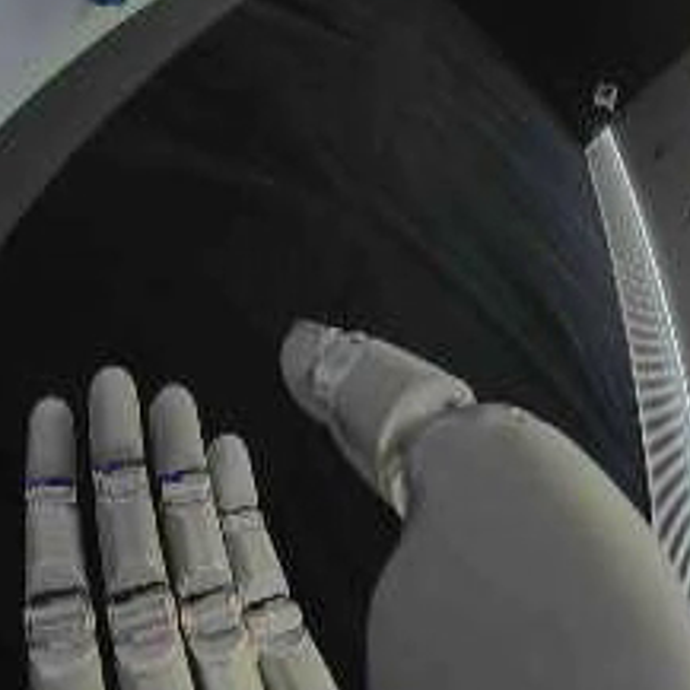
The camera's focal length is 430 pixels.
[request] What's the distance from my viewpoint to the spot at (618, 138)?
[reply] Somewhere near 260 centimeters.
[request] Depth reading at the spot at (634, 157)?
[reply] Roughly 241 centimeters from the viewpoint.
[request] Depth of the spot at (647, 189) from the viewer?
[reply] Close to 222 centimeters.
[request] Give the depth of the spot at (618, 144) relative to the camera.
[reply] Around 258 centimeters.
